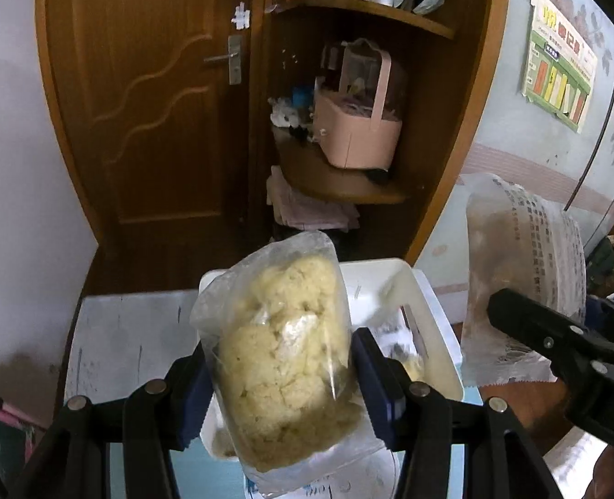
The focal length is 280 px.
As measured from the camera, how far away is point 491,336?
10.9 centimetres

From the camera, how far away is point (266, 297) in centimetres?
10.1

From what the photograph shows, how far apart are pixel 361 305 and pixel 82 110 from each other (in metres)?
1.215

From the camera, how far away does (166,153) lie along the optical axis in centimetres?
101.4

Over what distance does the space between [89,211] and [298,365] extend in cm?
145.4

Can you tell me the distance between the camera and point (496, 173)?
1.892ft

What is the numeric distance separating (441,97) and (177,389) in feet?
2.078

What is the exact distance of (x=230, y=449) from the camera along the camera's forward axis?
10.40 inches

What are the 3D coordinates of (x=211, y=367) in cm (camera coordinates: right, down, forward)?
(-3.4, 4.2, 9.0)

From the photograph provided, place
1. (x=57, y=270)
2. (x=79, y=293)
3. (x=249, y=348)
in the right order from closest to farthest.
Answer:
(x=249, y=348) < (x=57, y=270) < (x=79, y=293)

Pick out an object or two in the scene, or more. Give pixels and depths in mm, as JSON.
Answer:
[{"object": "pink handled basket", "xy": [359, 132], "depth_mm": 619}, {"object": "brown wooden door", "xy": [149, 104], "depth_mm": 848}, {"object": "white rectangular plastic bin", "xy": [432, 319], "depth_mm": 360}]

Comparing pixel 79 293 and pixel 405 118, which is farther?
pixel 79 293

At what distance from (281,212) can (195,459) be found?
0.752 meters

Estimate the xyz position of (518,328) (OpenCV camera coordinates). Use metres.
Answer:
(0.093, 0.032, 0.093)

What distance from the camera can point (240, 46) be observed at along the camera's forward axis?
2.551 ft

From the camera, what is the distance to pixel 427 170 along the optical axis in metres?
0.578

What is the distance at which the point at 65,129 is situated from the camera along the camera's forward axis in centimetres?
76.8

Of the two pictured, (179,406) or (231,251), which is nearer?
(179,406)
